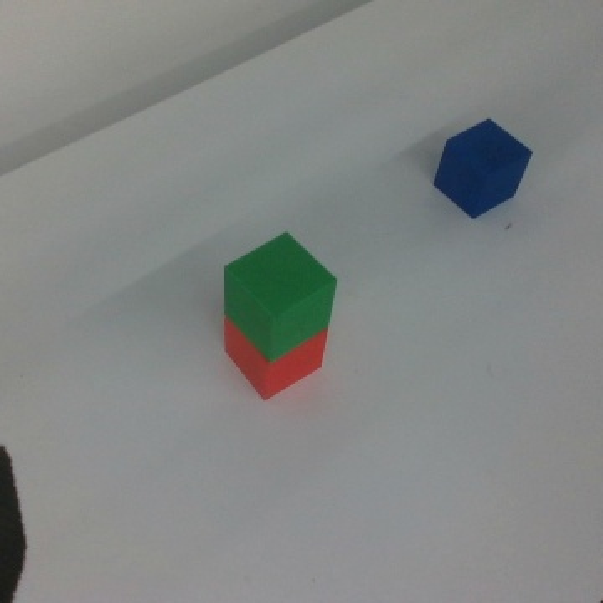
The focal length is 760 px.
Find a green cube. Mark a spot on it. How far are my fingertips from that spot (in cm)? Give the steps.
Where the fingertips would meet: pixel (313, 487), depth ~ 11.9 cm
Green cube: pixel (278, 283), depth ~ 45.2 cm
Ahead = object depth - fingertip depth = 45.2 - 11.9 = 33.3 cm
Right of the fingertips ~ -1.0 cm
Down from the fingertips ~ -4.1 cm
Total distance = sqrt(ahead**2 + right**2 + down**2) = sqrt(33.3**2 + (-1.0)**2 + (-4.1)**2) = 33.6 cm
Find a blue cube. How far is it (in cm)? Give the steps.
Position in the image: (484, 156)
Edge pixels: (454, 201), (507, 132)
Span in the image = sqrt((507 - 454)**2 + (201 - 132)**2) = 87 px
Physical span ~ 6.9 cm
Depth = focal length * physical span / span in the image = 760 * 6.9 / 87 = 60.3 cm
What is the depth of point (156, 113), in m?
0.678
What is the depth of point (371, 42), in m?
0.739
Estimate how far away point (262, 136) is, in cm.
66.4
